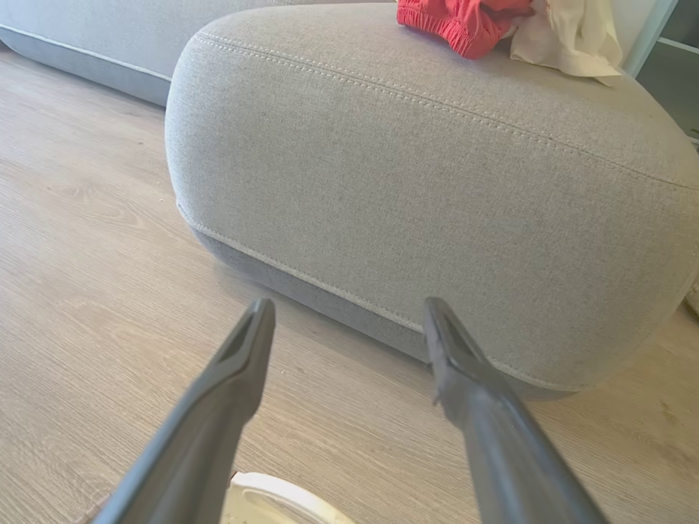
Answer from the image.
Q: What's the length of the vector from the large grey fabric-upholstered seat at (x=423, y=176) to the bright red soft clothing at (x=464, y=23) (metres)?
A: Estimated: 0.139 metres.
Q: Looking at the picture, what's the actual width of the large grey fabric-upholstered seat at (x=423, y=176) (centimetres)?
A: Somewhere near 31.5 centimetres.
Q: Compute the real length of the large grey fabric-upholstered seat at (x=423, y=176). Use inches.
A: That's around 21.2 inches.
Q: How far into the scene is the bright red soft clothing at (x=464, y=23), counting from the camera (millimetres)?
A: Estimated at 319 millimetres.
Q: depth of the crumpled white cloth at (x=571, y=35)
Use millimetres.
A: Around 335 millimetres.
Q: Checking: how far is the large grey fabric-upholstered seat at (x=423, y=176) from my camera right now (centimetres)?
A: Close to 32.2 centimetres.
